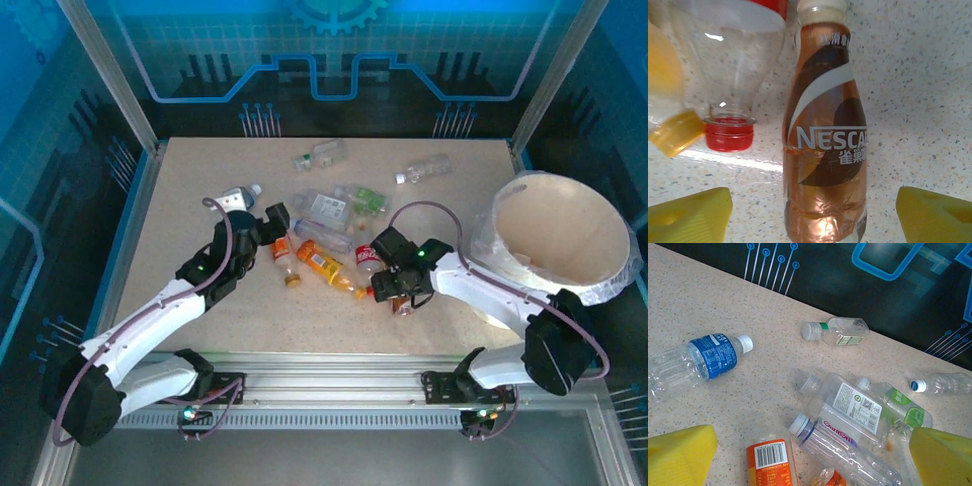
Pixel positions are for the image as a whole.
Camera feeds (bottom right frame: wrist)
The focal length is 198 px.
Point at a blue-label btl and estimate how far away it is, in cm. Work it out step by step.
Pixel: (704, 359)
Edges: (690, 340), (703, 381)
Size in pixels = sqrt((703 - 690)^2 + (381 - 340)^2) = 43 px
Real size ≈ 5.9 cm
Depth = focal length * real size / size in pixels = 198 * 5.9 / 43 = 27.2 cm
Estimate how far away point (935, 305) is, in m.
0.535
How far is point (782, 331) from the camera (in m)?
0.445
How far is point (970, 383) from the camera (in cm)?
49.6
